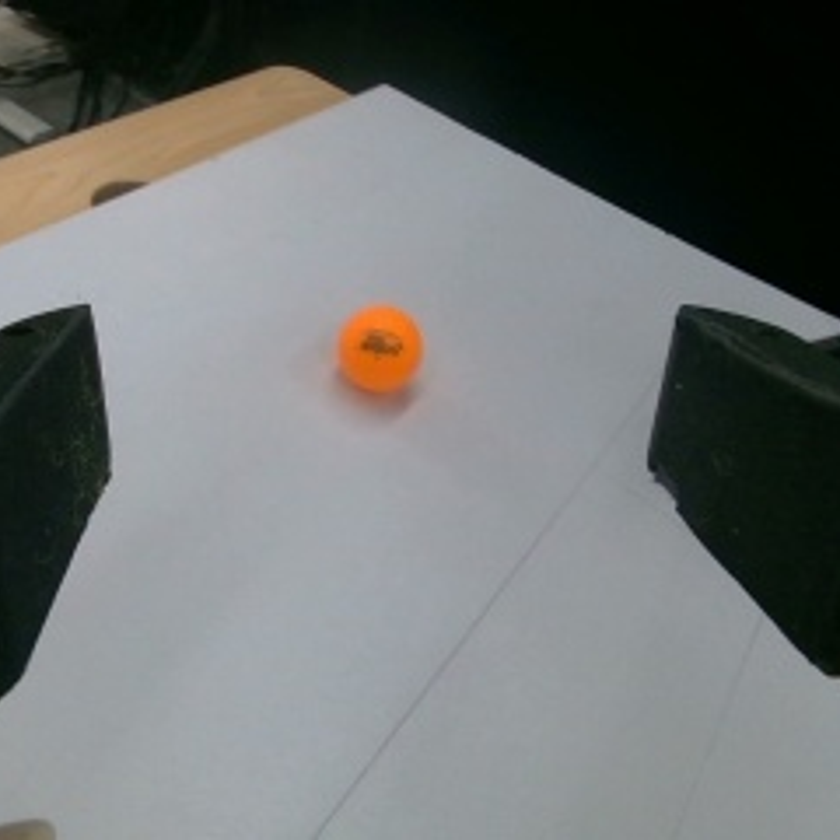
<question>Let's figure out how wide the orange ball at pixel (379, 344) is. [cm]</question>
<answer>The orange ball at pixel (379, 344): about 3.7 centimetres.</answer>
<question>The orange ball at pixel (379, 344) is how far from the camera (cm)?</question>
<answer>Roughly 34.3 centimetres.</answer>
